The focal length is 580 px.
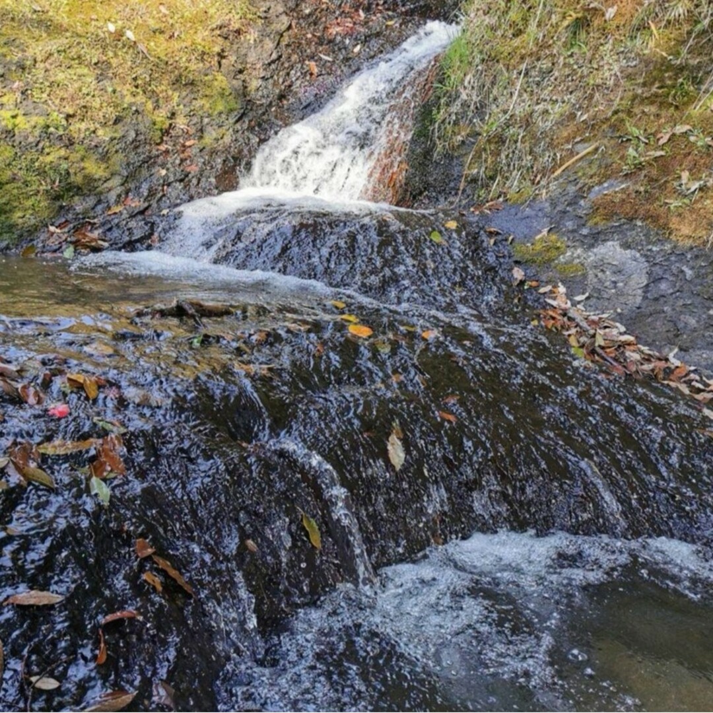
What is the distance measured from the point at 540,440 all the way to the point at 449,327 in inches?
44.9

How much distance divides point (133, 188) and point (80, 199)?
538 mm

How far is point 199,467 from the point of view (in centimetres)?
227

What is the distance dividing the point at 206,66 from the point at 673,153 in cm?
535

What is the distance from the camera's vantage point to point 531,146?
19.5ft

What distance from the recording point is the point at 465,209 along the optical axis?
19.8 feet

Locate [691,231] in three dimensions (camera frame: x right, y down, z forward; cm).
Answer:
(283, -106, 491)

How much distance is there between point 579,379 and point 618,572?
4.63ft

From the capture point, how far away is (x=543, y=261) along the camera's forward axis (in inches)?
208

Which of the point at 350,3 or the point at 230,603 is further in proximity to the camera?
the point at 350,3

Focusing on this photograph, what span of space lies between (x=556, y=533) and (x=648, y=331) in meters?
2.41

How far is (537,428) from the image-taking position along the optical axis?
132 inches

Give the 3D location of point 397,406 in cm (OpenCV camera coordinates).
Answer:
(22, 26, 308)

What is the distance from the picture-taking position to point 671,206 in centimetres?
503

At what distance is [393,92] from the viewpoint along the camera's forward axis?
736 centimetres

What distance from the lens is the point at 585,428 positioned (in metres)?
3.49

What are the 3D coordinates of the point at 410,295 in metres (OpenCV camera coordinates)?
(0.44, -0.50, 4.73)

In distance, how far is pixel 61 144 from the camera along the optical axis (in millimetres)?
5895

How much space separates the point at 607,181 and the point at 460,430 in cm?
351

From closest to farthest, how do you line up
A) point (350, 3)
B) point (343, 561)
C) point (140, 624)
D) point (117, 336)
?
point (140, 624) → point (343, 561) → point (117, 336) → point (350, 3)

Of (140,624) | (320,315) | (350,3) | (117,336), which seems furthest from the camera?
(350,3)

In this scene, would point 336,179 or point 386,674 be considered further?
point 336,179

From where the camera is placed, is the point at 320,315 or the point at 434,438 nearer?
the point at 434,438
